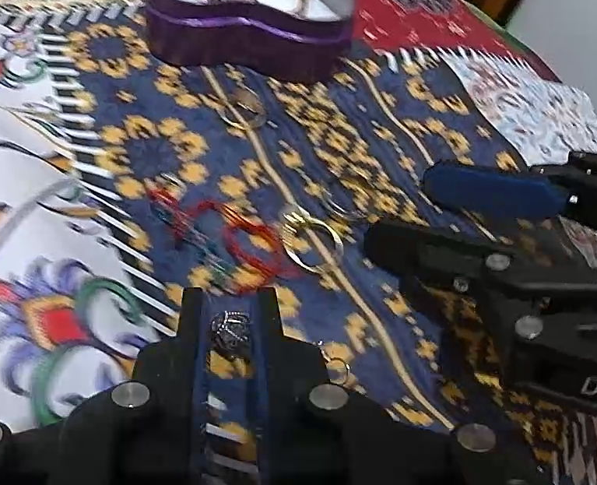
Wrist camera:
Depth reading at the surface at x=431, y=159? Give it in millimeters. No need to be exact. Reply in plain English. Around 205 mm.
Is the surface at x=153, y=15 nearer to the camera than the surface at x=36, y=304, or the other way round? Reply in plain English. The surface at x=36, y=304 is closer.
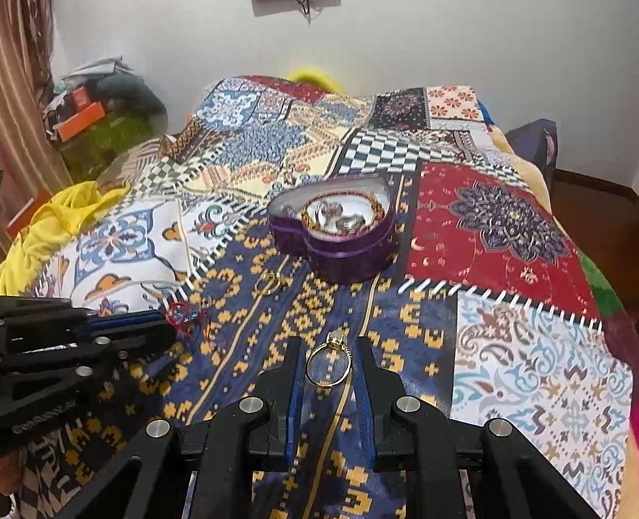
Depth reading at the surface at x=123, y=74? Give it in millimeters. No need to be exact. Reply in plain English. Around 1210 mm.
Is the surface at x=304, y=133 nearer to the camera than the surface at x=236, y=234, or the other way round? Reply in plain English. The surface at x=236, y=234 is closer.
